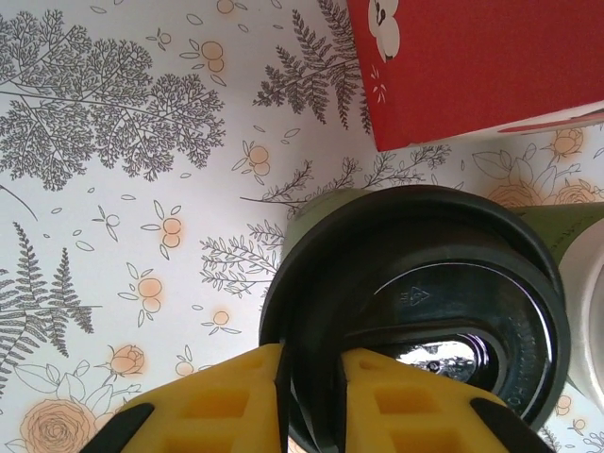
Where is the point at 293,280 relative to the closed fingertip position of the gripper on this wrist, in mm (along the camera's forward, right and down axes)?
(4, -5, -20)

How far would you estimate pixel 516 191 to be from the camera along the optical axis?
21.8cm

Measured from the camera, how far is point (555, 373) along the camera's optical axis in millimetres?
98

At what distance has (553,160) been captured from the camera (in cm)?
21.8

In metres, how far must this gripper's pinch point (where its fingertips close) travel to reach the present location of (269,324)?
0.02

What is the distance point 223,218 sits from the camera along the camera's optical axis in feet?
0.67

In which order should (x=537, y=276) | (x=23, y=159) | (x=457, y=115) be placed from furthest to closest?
(x=23, y=159), (x=457, y=115), (x=537, y=276)

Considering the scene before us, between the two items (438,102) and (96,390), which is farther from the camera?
(96,390)

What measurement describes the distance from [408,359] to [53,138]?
20.5 cm

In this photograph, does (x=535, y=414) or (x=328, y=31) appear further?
(x=328, y=31)

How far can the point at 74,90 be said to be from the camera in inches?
7.53

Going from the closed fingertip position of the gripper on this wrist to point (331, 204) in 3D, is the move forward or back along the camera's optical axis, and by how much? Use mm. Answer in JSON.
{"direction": "forward", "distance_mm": 100}

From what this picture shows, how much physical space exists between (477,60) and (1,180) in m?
0.23

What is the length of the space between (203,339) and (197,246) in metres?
0.05

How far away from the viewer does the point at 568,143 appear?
0.715ft

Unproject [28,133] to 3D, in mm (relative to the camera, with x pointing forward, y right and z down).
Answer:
(191, -146, -49)

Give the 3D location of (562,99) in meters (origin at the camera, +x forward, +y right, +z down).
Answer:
(0.071, 0.050, -0.025)

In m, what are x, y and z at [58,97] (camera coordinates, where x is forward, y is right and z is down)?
(0.191, -0.130, -0.068)

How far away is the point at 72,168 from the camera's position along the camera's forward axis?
19.5 cm

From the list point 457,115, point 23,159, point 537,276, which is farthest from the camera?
point 23,159

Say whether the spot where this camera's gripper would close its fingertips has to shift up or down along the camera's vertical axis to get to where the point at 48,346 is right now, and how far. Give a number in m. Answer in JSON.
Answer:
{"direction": "down", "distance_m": 0.033}

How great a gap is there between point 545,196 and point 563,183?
14 mm

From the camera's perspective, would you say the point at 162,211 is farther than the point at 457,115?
Yes

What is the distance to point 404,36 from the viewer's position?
0.14 m

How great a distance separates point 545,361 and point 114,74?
22.3 cm

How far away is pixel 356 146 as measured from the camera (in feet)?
0.68

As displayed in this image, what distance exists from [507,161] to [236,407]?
210 mm
